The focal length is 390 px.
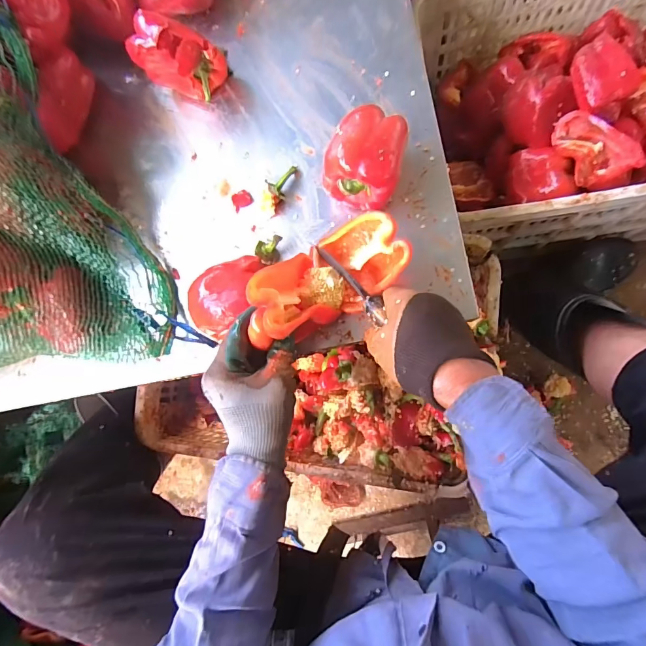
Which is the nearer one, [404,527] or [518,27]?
[518,27]

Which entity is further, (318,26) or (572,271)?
(572,271)

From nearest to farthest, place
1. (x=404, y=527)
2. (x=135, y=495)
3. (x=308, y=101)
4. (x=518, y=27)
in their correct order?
(x=135, y=495)
(x=308, y=101)
(x=518, y=27)
(x=404, y=527)

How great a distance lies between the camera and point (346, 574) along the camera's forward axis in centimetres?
42.3

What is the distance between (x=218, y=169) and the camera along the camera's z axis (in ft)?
1.681

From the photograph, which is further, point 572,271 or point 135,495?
point 572,271

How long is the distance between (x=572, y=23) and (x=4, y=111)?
2.739 ft

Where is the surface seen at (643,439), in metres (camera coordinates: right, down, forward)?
(0.369, 0.135, 0.437)

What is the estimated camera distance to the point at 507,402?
0.293 metres

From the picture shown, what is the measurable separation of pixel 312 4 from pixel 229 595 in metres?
0.664

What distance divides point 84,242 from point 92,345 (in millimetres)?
121

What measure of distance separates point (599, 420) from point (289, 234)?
68.8 centimetres

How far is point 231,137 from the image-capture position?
1.677 feet

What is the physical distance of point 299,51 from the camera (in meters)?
0.508

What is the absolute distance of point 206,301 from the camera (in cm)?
44.6

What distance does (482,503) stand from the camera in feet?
1.109

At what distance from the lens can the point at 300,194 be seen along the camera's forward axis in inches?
19.16

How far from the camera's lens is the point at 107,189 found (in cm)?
53.0

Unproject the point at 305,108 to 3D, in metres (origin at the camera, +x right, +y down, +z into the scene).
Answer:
(-0.022, -0.261, 0.496)

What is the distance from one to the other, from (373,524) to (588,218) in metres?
0.669

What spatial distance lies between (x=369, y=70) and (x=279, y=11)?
0.150 m

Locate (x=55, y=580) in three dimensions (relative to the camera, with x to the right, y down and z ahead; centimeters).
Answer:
(-25.5, 24.7, 35.5)

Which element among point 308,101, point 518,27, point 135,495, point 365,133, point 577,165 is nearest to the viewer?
point 365,133
